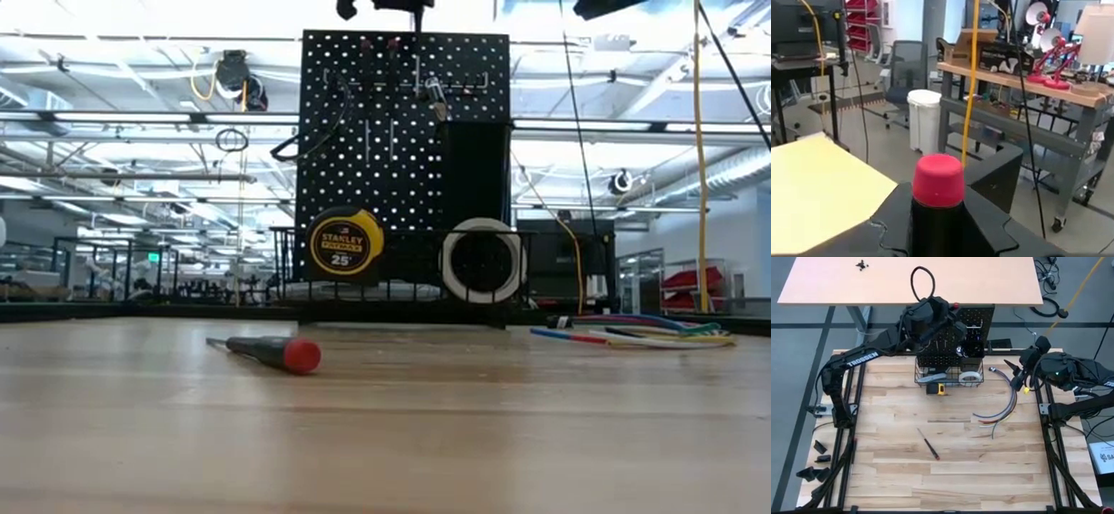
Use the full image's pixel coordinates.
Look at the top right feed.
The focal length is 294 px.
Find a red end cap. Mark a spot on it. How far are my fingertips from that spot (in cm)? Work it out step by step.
Where the fingertips would meet: at (935, 199), depth ≈ 11.0 cm
Red end cap: at (938, 178), depth ≈ 8.3 cm
Forward = object depth - fingertip depth = 8.3 - 11.0 = -2.7 cm
Right of the fingertips ≈ -0.1 cm
Down from the fingertips ≈ -1.0 cm
Straight-line distance = √(forward² + right² + down²) = √((-2.7)² + (-0.1)² + (-1.0)²) = 2.9 cm
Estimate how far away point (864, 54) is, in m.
5.495
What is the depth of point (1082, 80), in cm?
185.0
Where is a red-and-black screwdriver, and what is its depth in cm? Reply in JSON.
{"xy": [938, 212], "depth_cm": 8.4}
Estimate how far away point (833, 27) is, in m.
2.378
